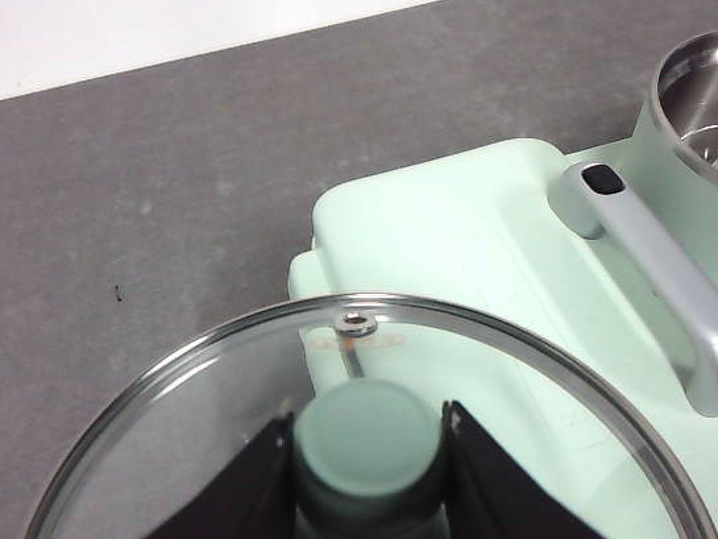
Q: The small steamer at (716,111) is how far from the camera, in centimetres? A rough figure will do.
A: ~35cm
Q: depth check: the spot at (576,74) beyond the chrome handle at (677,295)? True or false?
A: True
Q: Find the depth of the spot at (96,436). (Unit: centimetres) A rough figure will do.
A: ~15cm
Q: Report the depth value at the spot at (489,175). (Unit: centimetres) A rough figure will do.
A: ~37cm
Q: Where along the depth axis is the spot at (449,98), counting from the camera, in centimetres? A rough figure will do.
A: ~56cm
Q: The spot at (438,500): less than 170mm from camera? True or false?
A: True
